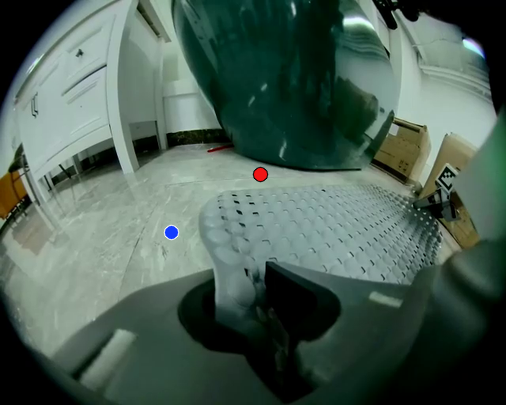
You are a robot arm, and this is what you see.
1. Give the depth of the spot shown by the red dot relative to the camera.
approx. 34.3 centimeters
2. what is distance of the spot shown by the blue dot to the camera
approx. 15.4 centimeters
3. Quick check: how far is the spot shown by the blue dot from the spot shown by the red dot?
approx. 26.8 centimeters
